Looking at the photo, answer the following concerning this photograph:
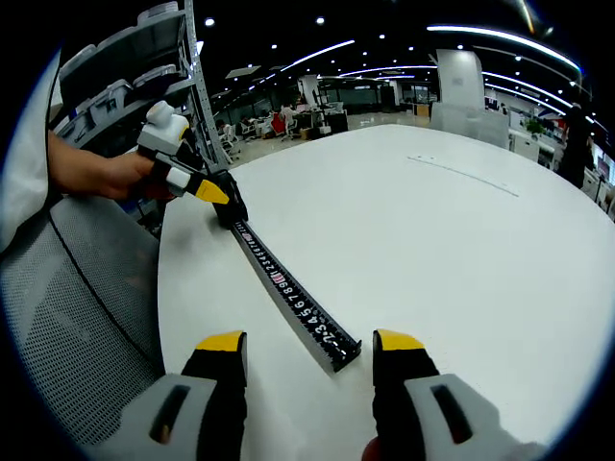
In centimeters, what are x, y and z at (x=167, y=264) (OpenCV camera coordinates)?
(-22.7, 4.3, 26.0)

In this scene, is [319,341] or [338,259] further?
[338,259]

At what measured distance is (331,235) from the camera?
0.25 m

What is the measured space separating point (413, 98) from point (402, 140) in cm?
626.6

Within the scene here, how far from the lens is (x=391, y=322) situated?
14.5 centimetres

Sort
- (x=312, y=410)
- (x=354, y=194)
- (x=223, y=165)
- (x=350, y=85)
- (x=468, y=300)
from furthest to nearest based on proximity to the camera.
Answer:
(x=350, y=85)
(x=223, y=165)
(x=354, y=194)
(x=468, y=300)
(x=312, y=410)

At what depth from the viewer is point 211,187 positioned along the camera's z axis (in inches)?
10.23

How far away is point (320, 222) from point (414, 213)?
13.3 cm

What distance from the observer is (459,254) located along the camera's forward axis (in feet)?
0.59

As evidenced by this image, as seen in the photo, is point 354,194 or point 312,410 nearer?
point 312,410

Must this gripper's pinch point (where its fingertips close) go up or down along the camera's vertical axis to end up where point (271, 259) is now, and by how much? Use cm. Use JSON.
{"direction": "up", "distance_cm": 3.7}

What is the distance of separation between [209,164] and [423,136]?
1.08 m

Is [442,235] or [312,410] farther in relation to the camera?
[442,235]

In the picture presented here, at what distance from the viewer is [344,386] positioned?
0.365 ft

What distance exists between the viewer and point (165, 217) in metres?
0.43

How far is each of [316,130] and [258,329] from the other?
15.313 feet

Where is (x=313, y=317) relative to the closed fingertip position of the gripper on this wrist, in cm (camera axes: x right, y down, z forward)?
(-0.2, 0.1, 2.5)

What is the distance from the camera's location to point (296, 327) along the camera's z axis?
0.515 ft

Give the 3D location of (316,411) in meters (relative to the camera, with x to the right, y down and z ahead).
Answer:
(0.003, 0.117, 0.099)

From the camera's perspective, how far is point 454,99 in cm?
325.1

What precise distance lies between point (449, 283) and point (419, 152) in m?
0.46

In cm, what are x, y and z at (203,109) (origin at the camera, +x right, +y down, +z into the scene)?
(-55.9, -65.8, 78.6)

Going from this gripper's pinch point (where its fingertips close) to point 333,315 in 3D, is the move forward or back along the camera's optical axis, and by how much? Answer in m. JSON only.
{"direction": "forward", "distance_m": 0.036}

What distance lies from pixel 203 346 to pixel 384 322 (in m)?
0.13

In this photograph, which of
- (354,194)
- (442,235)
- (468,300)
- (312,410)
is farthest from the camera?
(354,194)

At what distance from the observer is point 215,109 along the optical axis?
4.78m

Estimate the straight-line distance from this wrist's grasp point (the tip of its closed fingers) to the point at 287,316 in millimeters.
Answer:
49
